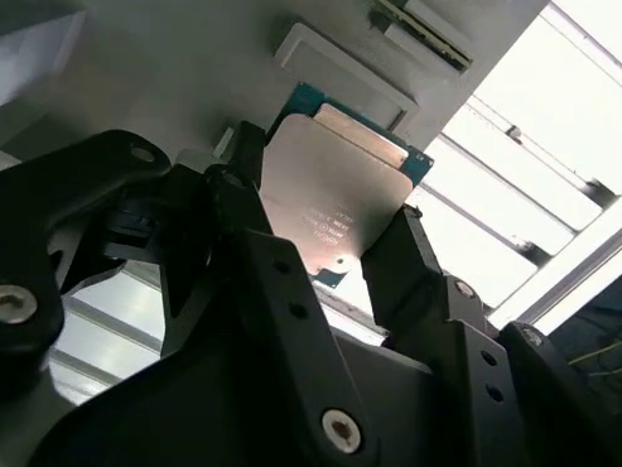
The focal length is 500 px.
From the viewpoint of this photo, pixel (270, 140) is 13 cm away.
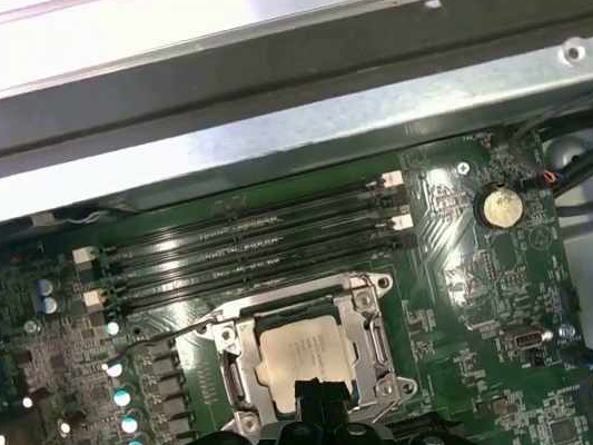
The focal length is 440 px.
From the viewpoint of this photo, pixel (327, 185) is 22 cm away.
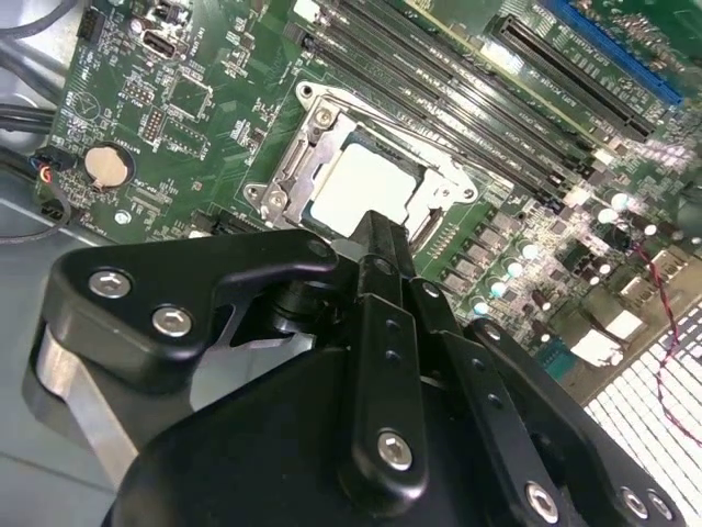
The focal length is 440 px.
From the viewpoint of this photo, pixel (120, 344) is 7 cm away.
